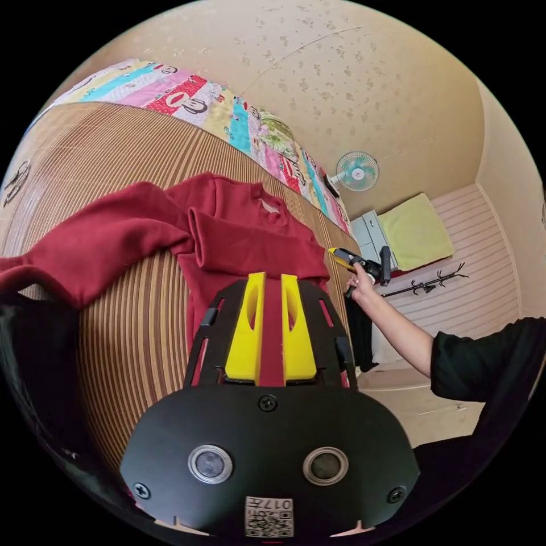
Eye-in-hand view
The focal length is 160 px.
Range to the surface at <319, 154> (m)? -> 1.150
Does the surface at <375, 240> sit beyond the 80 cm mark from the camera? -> yes
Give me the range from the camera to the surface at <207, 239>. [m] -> 0.235
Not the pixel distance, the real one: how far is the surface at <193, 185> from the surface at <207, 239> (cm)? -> 13.2
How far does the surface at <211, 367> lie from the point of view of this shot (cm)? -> 6.2
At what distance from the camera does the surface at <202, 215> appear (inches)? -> 9.3
